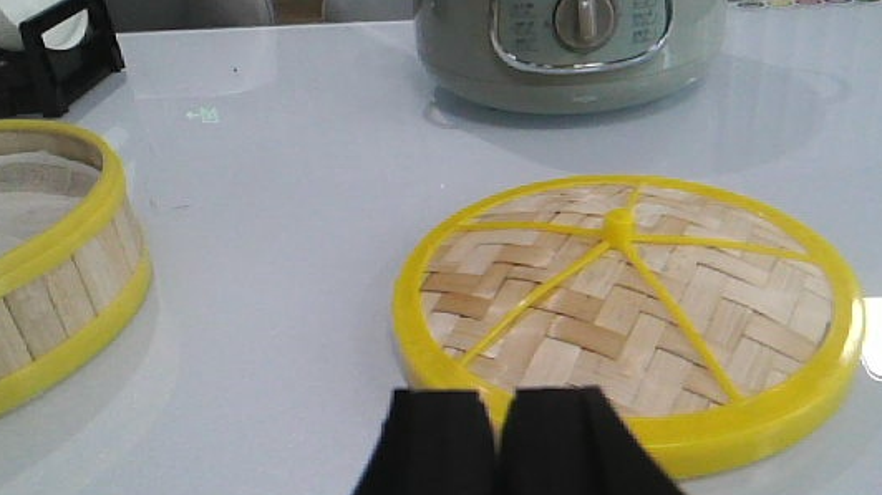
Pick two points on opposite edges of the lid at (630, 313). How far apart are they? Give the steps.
Actual size ≈ 20.9 cm
Edges: (415, 253), (850, 376)
Size in the image = √((850 − 415)² + (376 − 253)²) = 452 px
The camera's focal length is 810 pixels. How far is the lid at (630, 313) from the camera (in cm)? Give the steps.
Depth = focal length × actual size / size in the image = 810 × 20.9 / 452 = 37.5 cm
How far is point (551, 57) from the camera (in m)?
0.55
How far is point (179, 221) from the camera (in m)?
0.51
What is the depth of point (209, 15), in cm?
95.3
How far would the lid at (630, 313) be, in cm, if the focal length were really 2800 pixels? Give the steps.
Depth = focal length × actual size / size in the image = 2800 × 20.9 / 452 = 129.5 cm
